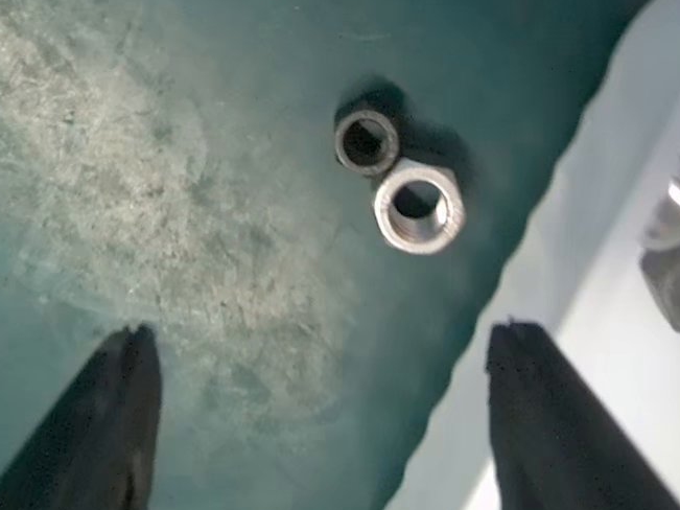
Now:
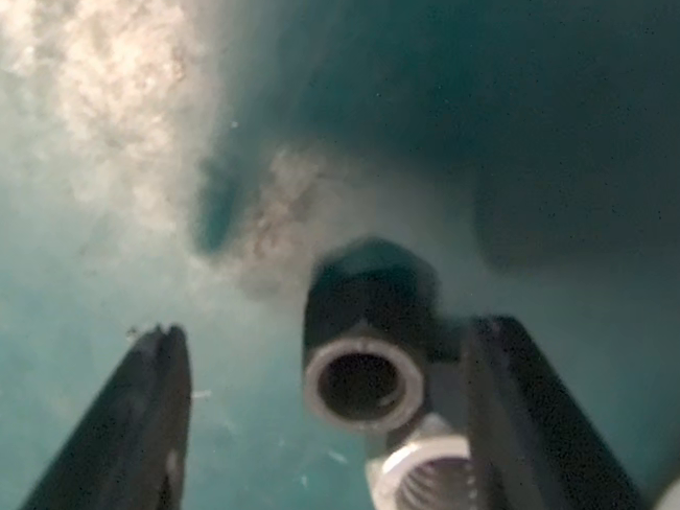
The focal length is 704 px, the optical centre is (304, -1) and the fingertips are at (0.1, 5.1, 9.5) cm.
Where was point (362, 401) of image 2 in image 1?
[367, 153]
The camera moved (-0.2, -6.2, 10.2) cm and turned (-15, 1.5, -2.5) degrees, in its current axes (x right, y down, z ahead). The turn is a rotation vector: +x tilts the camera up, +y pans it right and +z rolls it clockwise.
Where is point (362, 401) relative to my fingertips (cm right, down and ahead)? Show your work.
Match in image 1: (367, 153)
Lens distortion: small
Corrected for the turn = (367, 153) rotated by (15, -1.5, 2.5) degrees = (345, -32)
Parallax in y = -32 - 401 = -433 px
Pixels from centre = -32 - (-1) = -31 px
Depth = (focal length * move down - pixels from centre * move ahead) / parallax = (704 * (-6.2) - (-31) * 10.2) / (-433) = (-4364.8 - (-316.2)) / (-433) = -4048.6 / (-433) = 9.4 cm
Right of the camera ≈ 0.8 cm
Down from the camera ≈ 5.0 cm
Offset = (right, down, depth) - fingertips = (0.8, 5.0, 9.4) - (0.1, 5.1, 9.5) = (0.7, -0.1, -0.1) cm
Is that point where the fingertips would close? yes
